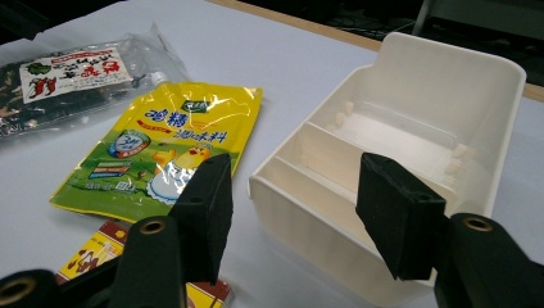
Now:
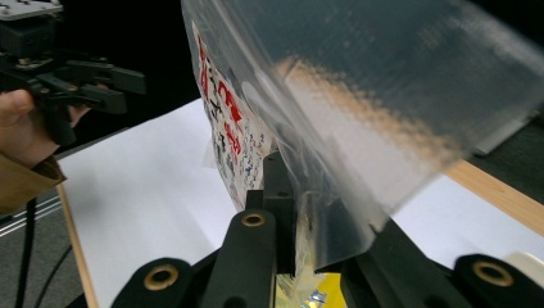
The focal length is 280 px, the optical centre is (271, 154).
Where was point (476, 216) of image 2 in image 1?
[363, 60]
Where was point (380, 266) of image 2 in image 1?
on the gripper
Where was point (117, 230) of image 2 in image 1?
out of view
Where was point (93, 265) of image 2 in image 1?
out of view
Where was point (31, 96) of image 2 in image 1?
out of view
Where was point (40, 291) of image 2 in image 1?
out of view
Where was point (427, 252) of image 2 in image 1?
[324, 90]
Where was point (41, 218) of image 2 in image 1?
out of view
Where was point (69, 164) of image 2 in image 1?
out of view
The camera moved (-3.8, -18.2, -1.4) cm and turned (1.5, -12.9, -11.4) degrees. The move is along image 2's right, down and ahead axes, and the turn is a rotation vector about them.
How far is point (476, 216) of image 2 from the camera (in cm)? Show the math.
In image 1: (363, 60)
Lens distortion: small
Without the rotation = (363, 60) rotated by (-1.5, 12.9, 11.4) degrees = (457, 86)
Shift in y = 86 - 216 = -130 px
Pixels from centre = 86 - 154 = -68 px
Depth = (focal length * move down - pixels from centre * move ahead) / shift = (280 * (-18.2) - (-68) * (-1.4)) / (-130) = (-5096 - 95.2) / (-130) = -5191.2 / (-130) = 39.9 cm
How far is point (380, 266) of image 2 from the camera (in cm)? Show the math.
In image 1: it moves with the camera, so can't triangulate
Depth by eye: about 5.6 cm
